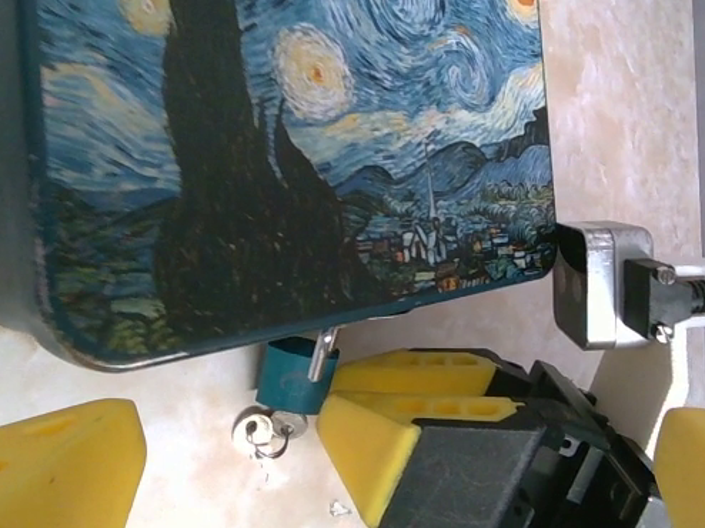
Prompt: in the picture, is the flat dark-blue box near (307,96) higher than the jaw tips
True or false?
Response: true

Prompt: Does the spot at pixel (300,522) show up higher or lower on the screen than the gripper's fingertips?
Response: lower

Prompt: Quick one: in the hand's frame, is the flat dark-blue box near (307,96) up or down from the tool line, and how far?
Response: up: 41 mm

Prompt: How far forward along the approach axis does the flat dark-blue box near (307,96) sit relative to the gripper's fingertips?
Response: 65 mm

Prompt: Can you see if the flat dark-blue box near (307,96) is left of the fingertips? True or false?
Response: true

